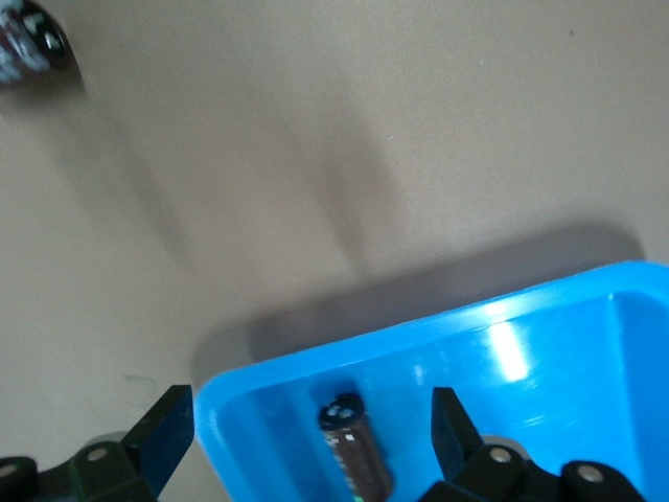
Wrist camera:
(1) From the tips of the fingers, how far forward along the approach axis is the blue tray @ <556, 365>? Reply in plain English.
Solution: Measured along the approach axis, the fingertips are short of the blue tray @ <556, 365> by 6.8 cm.
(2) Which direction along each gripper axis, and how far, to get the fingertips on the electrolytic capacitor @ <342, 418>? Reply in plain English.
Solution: Expressed in the hand's own frame, the displacement to the electrolytic capacitor @ <342, 418> is 1.3 cm right, 3.5 cm down and 6.0 cm forward.
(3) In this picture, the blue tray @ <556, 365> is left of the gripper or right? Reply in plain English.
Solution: The side of the gripper that the blue tray @ <556, 365> is on is the right.
